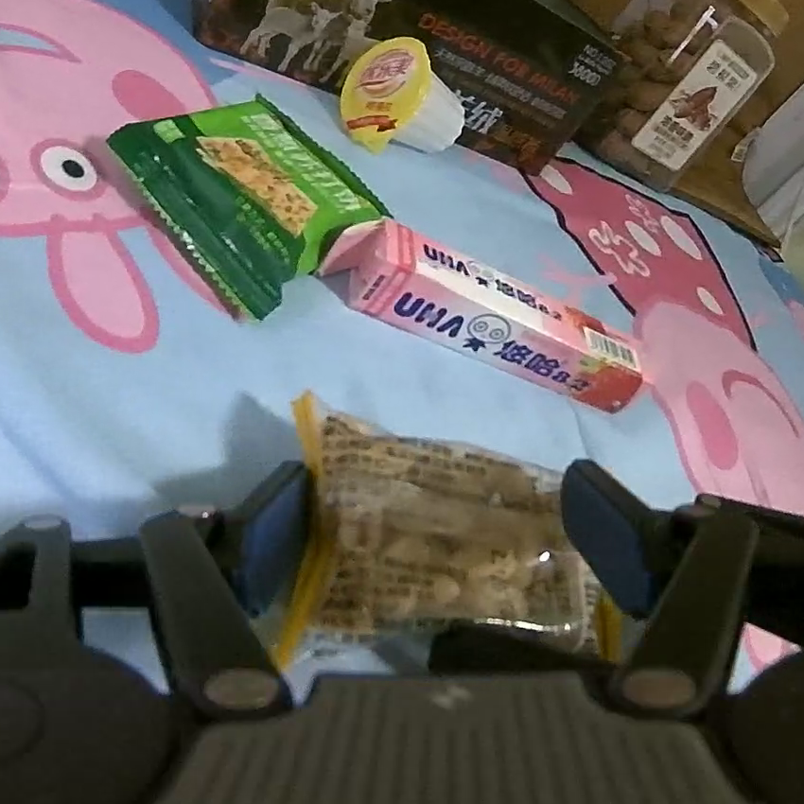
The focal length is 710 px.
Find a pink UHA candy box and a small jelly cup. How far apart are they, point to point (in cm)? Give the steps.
Pink UHA candy box: pixel (498, 315), depth ≈ 22.0 cm
Small jelly cup: pixel (393, 95), depth ≈ 27.2 cm
Offset in the image plane ≈ 9.6 cm
Depth offset = 27.2 - 22.0 = 5.2 cm
Distance = √(offset in the image plane² + depth offset²) = √(9.6² + 5.2²) = 10.9 cm
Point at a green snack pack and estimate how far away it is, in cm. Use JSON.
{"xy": [242, 202], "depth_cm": 17.9}
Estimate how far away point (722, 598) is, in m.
0.07
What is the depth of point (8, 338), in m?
0.13
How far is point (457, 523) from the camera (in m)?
0.14
